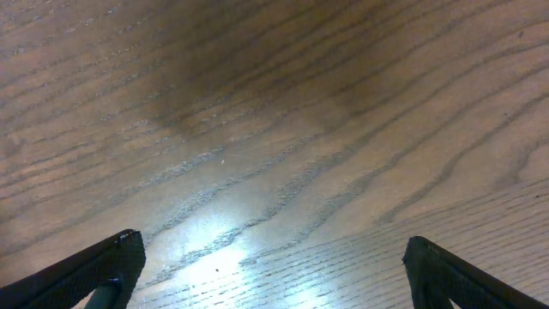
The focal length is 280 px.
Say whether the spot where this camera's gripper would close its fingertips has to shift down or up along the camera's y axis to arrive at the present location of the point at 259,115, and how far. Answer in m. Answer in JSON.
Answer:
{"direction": "up", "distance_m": 0.054}

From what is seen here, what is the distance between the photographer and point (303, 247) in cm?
15.5

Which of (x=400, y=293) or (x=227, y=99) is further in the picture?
(x=400, y=293)

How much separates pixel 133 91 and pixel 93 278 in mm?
95

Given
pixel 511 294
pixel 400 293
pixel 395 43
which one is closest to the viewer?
pixel 511 294

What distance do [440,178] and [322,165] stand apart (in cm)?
6.4

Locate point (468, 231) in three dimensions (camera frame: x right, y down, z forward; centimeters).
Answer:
(11.0, 4.4, 15.4)

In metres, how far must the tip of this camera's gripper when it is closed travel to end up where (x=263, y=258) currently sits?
0.066

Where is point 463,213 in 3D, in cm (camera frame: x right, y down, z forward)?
(10.6, 3.3, 15.2)

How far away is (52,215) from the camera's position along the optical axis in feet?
0.492

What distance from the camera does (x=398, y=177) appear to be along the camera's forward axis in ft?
0.485

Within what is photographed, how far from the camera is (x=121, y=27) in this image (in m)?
0.132

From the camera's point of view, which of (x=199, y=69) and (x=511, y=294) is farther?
(x=199, y=69)

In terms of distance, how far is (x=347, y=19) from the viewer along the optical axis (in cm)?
13.3

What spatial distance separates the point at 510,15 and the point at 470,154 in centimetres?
7.0

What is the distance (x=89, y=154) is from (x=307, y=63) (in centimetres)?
12.1

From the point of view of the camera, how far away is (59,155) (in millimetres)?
144

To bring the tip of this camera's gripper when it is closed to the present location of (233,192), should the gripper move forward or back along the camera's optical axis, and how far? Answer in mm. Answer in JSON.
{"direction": "forward", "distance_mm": 54}

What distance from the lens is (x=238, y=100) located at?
140 millimetres

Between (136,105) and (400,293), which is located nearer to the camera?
(136,105)

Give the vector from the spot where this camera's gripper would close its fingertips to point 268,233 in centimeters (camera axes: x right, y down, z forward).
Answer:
(-0.1, 0.9, 5.8)

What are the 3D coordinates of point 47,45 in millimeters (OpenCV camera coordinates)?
(-109, -52, 134)

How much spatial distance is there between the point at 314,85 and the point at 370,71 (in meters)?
0.028

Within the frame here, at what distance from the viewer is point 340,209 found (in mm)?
151

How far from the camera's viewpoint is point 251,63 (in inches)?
5.37

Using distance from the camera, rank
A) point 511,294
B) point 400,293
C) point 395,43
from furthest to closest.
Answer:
point 400,293 > point 395,43 > point 511,294

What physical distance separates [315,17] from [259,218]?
10.6 cm
